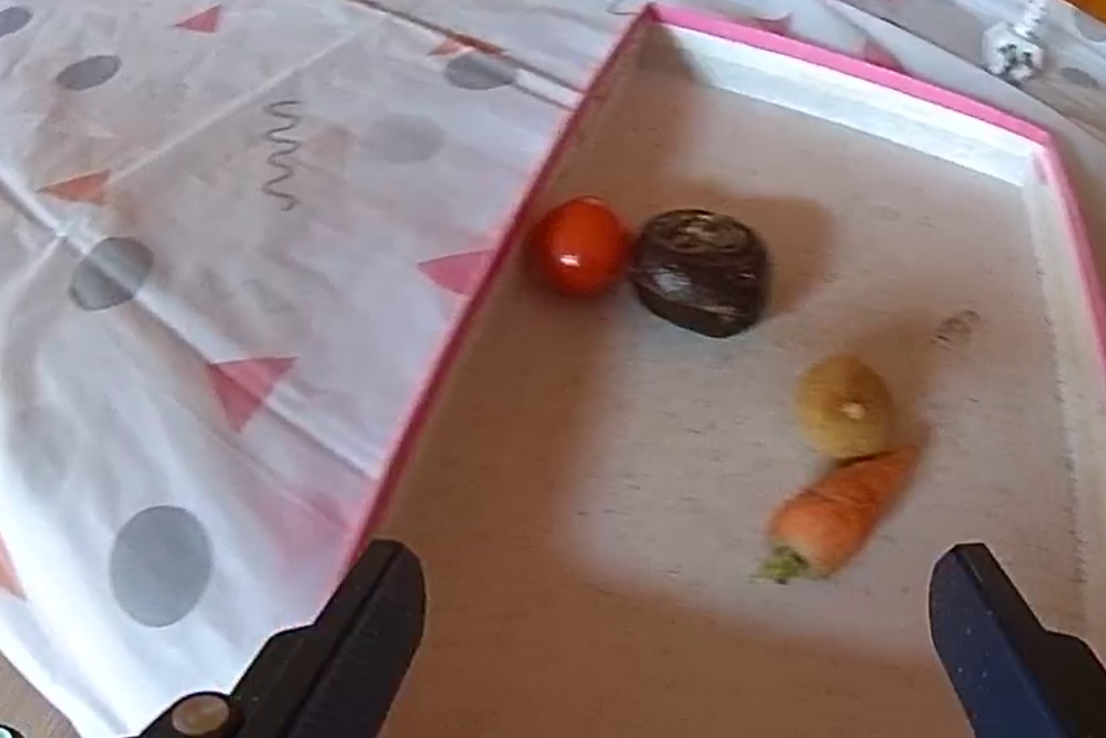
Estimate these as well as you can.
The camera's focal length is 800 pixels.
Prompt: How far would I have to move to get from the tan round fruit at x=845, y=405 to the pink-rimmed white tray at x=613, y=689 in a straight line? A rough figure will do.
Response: approx. 92mm

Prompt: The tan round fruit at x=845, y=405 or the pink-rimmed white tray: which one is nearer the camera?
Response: the pink-rimmed white tray

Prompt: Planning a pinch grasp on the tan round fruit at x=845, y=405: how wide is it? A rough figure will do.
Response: approx. 25mm

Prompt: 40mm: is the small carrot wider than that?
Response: no

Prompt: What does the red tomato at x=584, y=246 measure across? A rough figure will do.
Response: approx. 26mm

